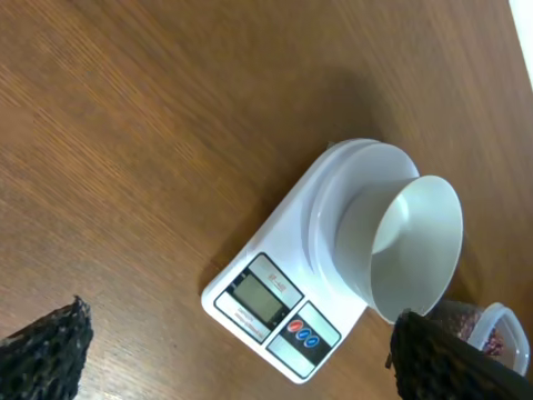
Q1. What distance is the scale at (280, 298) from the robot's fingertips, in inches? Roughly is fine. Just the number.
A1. 8

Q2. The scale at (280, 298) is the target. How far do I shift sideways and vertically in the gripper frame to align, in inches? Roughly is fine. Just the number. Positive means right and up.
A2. (1, -5)

